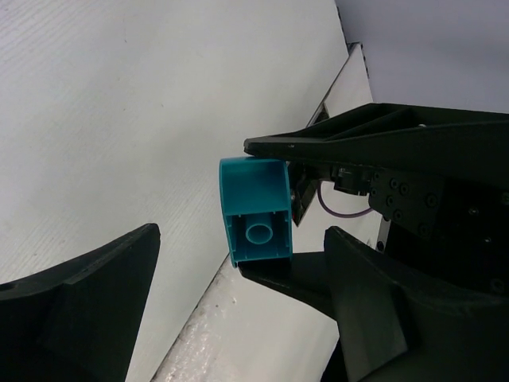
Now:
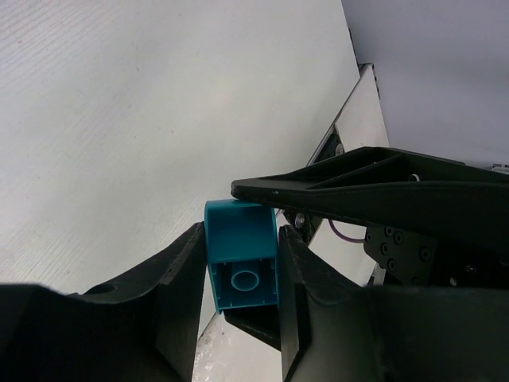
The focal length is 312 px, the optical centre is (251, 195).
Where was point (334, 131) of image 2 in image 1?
[323, 110]
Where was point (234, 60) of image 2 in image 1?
[221, 36]
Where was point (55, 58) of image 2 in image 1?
[42, 27]
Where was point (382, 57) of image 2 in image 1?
[371, 36]
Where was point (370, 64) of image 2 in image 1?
[358, 43]
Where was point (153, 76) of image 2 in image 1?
[141, 48]
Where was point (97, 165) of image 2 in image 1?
[88, 136]
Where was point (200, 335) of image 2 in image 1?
[194, 306]
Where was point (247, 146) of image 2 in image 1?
[237, 121]
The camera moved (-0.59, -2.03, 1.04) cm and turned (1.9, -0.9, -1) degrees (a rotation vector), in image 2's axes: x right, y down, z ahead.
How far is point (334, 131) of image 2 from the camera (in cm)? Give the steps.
Same point in image 1: (323, 110)
Lens distortion: small
Corrected for the turn = (323, 110) rotated by (-1.9, 0.9, 1) degrees = (329, 122)
Parallax in y = 122 - 131 = -9 px, too small to triangulate
Depth ≈ 58.5 cm
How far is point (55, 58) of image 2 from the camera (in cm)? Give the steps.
Same point in image 1: (42, 27)
Lens distortion: small
Corrected for the turn = (42, 27) rotated by (-1.9, 0.9, 1) degrees = (55, 38)
Parallax in y = 38 - 58 = -20 px
Pixels from centre = 38 - 195 = -157 px
Depth = (focal length × move down - pixels from centre × move ahead) / parallax = (312 × (-2.03) - (-157) × 1.04) / (-20) = (-633.36 - (-163.28)) / (-20) = -470.08 / (-20) = 23.5 cm
